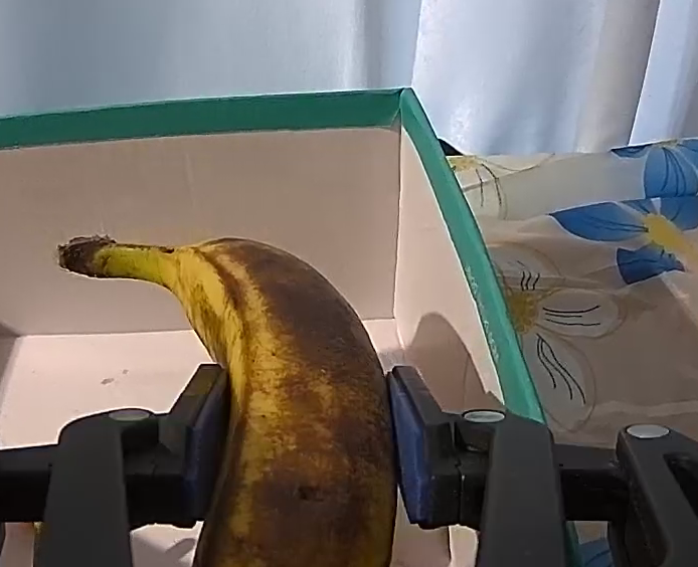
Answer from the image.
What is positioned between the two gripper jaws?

A banana

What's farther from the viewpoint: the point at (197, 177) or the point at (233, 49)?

The point at (233, 49) sits farther back.

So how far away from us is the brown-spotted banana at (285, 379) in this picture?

Around 126 mm.

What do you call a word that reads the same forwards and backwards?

A palindrome

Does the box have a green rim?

Yes, the rim of the box is green.

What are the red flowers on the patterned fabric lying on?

The coloured flowers are blue, not red.

